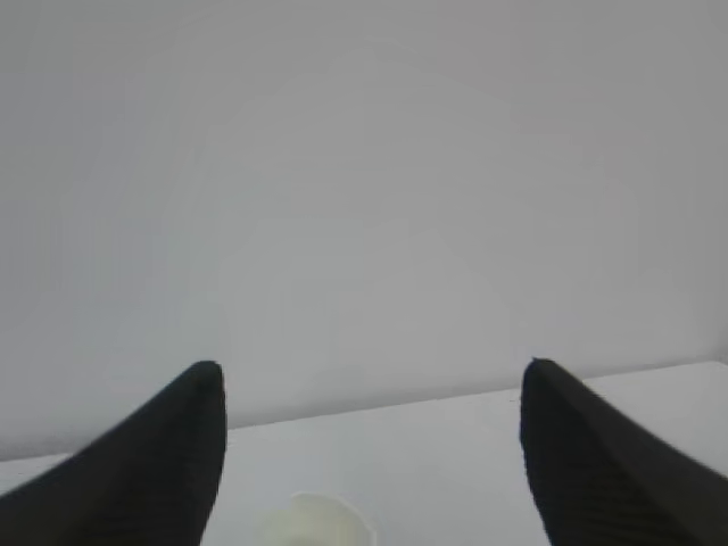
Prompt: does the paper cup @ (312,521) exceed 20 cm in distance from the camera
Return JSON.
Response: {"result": true}

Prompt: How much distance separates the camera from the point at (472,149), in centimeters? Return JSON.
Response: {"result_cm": 53.1}

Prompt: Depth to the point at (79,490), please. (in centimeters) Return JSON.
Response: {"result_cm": 7.2}

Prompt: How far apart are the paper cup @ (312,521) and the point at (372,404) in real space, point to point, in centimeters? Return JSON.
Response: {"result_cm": 27.6}

